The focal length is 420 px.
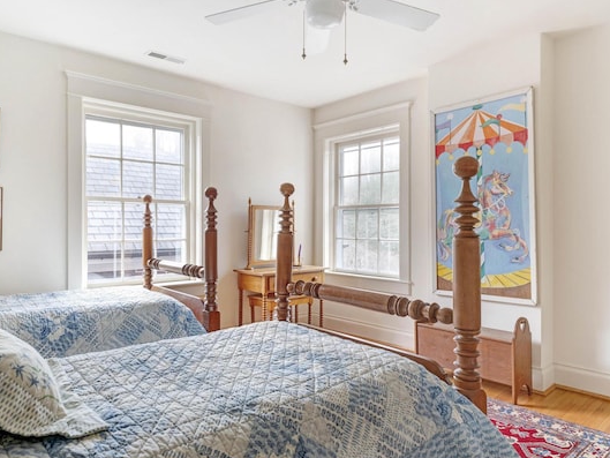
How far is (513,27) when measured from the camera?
3005mm

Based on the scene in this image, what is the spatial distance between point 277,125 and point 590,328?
11.2 feet

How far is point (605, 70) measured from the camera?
3.02m

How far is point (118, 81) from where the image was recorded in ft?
11.6

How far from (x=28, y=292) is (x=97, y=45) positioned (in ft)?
6.44

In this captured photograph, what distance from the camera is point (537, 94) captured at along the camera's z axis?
3094 mm

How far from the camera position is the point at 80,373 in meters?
1.32

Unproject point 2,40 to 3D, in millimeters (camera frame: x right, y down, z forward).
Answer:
(-2198, -1367, 2987)

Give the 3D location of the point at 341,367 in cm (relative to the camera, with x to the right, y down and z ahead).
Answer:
(12, 44, 134)

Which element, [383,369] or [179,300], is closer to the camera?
[383,369]

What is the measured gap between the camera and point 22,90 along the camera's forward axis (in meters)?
3.08

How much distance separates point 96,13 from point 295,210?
108 inches

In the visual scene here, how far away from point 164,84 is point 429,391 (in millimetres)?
3511

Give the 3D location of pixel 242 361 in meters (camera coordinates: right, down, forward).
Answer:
(-0.22, 0.46, 1.44)

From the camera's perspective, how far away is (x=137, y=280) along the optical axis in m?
3.72

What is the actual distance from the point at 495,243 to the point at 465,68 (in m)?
1.44

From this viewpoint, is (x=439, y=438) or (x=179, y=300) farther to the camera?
(x=179, y=300)

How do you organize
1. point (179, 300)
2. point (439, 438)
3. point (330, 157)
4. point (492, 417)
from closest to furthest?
point (439, 438)
point (492, 417)
point (179, 300)
point (330, 157)

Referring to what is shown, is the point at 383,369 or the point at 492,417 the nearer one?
the point at 383,369

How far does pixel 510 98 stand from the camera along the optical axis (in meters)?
3.21

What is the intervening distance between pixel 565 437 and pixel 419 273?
1.84m

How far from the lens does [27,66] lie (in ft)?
10.2

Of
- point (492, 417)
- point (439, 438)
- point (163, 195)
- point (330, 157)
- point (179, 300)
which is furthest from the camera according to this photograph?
point (330, 157)
